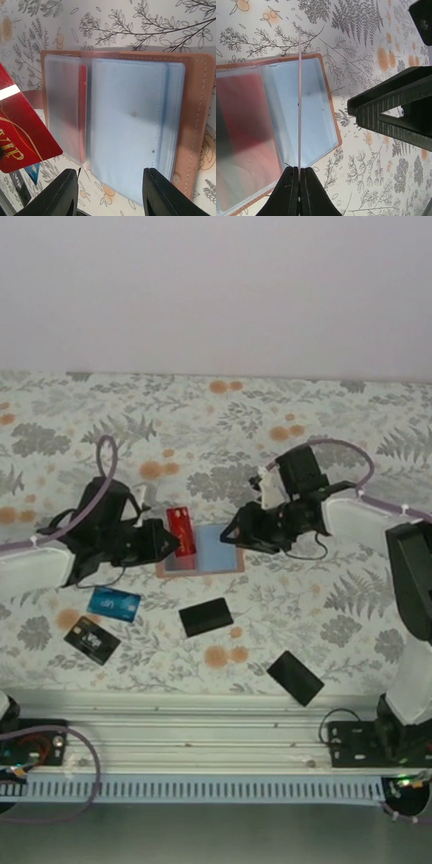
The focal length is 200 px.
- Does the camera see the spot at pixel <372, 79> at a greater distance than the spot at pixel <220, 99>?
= Yes
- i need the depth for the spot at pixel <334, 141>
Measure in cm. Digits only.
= 21.1
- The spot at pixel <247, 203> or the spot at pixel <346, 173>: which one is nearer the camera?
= spot at pixel <247, 203>
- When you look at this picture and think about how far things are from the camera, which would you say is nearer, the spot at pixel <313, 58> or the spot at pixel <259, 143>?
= spot at pixel <259, 143>
